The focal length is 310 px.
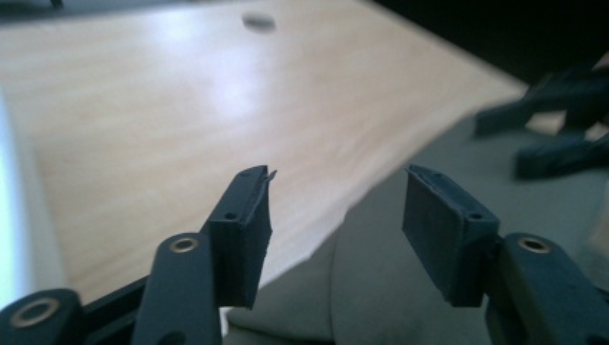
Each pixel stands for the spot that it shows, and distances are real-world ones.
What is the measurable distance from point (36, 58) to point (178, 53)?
0.460 ft

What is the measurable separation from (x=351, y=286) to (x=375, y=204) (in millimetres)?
76

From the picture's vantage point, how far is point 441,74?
45.3 cm

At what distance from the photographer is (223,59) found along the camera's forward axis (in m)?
0.380

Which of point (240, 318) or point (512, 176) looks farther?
point (512, 176)

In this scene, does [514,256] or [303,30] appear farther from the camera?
[303,30]

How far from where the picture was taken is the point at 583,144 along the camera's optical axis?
182 millimetres

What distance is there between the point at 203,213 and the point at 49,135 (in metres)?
0.152

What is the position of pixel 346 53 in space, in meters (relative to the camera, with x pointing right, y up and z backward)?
(0.059, 0.169, -0.444)

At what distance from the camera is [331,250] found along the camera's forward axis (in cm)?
22.6

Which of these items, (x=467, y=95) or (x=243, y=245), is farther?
(x=467, y=95)

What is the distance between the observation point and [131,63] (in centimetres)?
34.5

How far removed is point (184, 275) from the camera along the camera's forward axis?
5.8 cm

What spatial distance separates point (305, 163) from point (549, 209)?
0.181 m

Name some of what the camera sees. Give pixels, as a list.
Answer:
- cloth (381, 281)

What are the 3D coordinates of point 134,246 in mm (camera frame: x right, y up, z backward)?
(-115, -50, -209)

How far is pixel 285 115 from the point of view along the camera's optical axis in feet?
1.078

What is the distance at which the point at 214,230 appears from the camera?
0.236 feet
